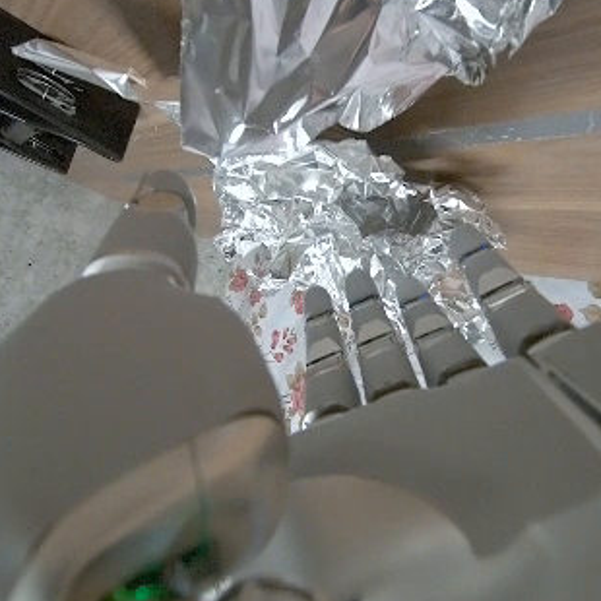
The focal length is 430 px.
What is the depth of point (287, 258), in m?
0.270
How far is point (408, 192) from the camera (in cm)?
28.7
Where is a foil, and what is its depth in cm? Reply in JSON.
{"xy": [340, 12], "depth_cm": 15.1}
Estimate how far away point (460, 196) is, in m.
0.295
